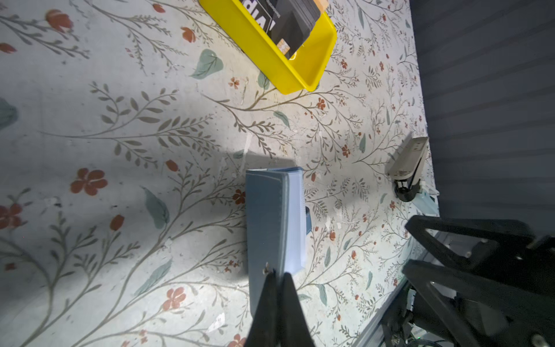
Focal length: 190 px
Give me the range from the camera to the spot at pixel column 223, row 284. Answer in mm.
168 millimeters
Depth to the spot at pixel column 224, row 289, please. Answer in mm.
168 millimeters
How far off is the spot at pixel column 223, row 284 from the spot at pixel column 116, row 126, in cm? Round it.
14 centimeters
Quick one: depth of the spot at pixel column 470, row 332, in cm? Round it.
12 centimeters
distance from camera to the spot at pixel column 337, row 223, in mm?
265 millimeters
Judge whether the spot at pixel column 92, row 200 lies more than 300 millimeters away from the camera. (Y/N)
N
